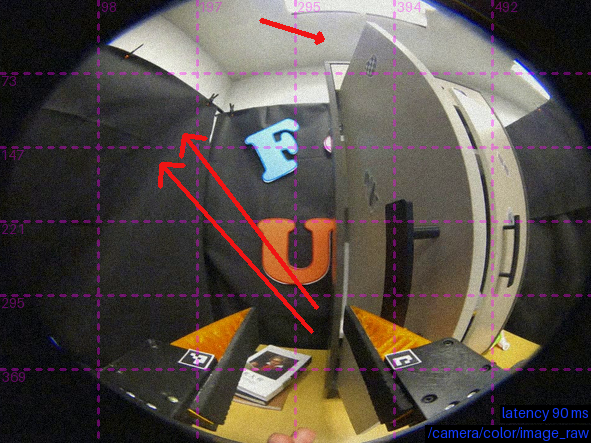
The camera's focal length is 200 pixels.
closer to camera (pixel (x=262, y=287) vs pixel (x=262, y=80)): pixel (x=262, y=287)
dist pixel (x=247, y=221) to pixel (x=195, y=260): 241 millimetres
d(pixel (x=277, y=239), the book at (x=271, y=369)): 460 millimetres
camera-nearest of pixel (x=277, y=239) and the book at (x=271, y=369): the book at (x=271, y=369)
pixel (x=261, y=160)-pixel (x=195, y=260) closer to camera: pixel (x=195, y=260)
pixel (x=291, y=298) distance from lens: 639 millimetres
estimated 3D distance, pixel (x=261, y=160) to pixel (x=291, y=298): 579 millimetres
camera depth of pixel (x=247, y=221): 678 millimetres
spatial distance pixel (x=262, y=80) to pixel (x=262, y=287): 1543 millimetres
